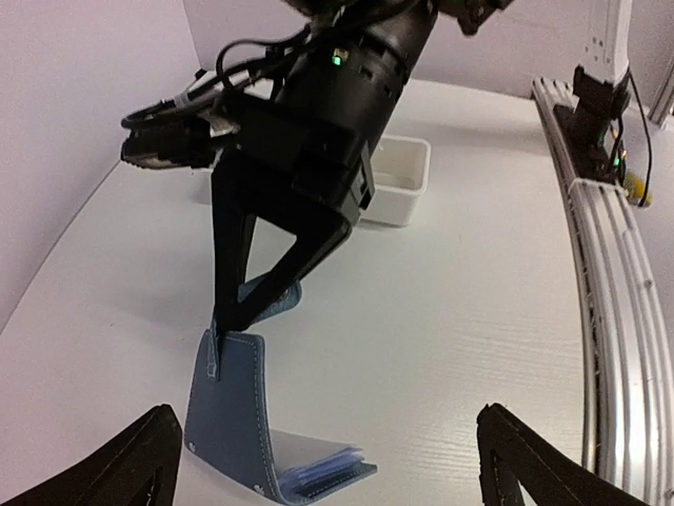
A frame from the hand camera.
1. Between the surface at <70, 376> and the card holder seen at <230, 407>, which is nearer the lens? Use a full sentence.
Between the card holder seen at <230, 407> and the surface at <70, 376>, the one more in the foreground is the card holder seen at <230, 407>.
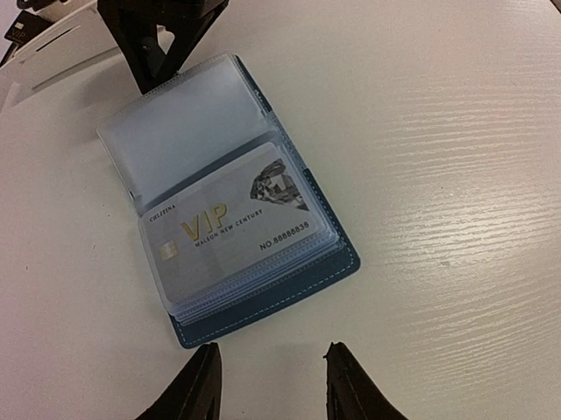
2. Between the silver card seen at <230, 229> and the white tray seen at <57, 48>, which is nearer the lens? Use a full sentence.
Between the white tray seen at <57, 48> and the silver card seen at <230, 229>, the one more in the foreground is the silver card.
